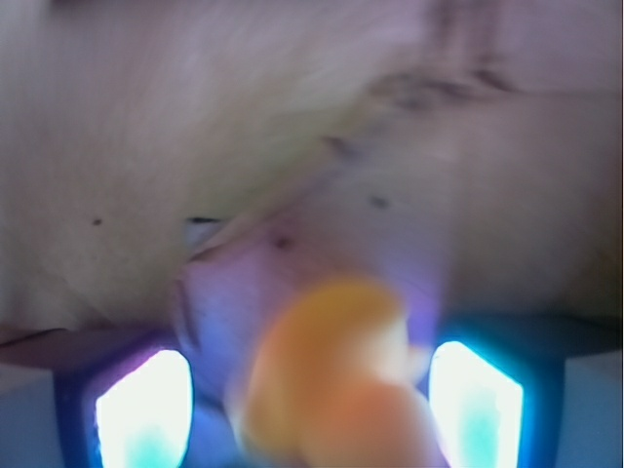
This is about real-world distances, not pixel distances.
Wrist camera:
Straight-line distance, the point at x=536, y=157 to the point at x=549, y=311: 36 mm.
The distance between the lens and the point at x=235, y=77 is 62 mm.
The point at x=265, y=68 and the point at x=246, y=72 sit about 4 mm from each other.
